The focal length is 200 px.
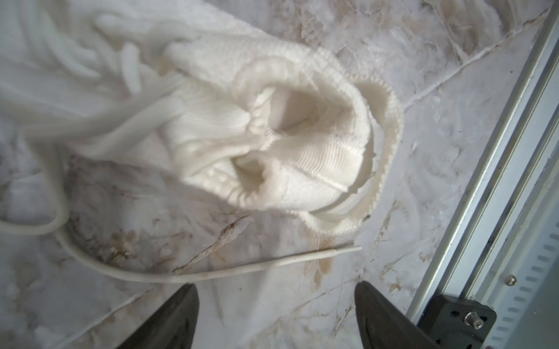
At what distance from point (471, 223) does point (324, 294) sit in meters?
0.141

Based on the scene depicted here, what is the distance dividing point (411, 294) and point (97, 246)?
9.83 inches

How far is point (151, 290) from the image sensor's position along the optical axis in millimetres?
138

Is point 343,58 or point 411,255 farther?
point 411,255

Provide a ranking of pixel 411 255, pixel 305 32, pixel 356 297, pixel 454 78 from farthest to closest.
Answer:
pixel 411 255, pixel 454 78, pixel 305 32, pixel 356 297

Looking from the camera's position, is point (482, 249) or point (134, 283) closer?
point (134, 283)

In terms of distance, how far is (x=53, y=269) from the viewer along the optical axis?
0.125 metres

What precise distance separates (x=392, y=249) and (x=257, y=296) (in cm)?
11.5

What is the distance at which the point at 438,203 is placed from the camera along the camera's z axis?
161 mm

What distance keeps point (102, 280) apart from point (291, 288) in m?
0.132

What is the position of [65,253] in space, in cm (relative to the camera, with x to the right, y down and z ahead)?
(-13.4, 4.2, 12.5)

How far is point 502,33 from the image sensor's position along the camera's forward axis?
14.0cm

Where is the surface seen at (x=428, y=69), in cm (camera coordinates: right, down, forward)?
(10.7, -7.4, 13.7)

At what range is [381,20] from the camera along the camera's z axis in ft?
0.413

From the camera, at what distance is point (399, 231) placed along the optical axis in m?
0.160

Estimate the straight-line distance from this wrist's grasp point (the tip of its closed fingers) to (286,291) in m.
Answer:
0.067

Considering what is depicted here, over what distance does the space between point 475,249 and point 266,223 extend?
19.3 centimetres

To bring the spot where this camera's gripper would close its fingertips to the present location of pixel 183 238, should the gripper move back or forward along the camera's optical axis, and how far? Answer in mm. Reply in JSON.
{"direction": "forward", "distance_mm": 39}

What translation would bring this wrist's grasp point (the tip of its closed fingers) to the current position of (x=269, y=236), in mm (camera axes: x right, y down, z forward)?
(-5, -13, 48)

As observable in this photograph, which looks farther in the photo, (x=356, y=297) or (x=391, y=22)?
(x=391, y=22)

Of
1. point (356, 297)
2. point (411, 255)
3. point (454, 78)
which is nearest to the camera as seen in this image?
point (356, 297)

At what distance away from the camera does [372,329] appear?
7.9 cm

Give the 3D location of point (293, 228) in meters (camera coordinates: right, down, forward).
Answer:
(0.013, 0.032, 0.145)

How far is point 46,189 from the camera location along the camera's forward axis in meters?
0.116

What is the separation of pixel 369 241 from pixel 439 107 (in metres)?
0.107

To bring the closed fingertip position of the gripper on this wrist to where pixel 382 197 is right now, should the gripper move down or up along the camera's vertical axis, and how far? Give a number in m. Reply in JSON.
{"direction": "up", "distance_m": 0.039}

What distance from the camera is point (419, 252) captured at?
0.551 feet
